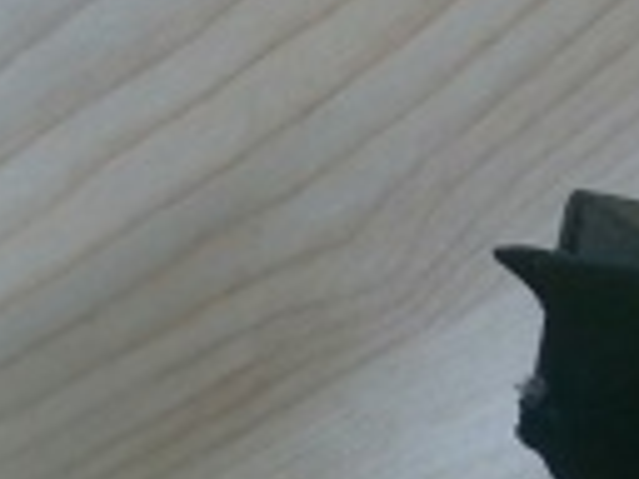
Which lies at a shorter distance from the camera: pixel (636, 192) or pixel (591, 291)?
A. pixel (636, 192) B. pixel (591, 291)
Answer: B.
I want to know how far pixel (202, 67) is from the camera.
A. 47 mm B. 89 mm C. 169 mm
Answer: C.
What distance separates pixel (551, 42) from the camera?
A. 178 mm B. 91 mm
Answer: A.
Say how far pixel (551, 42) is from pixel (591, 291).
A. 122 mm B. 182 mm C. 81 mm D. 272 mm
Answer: C.
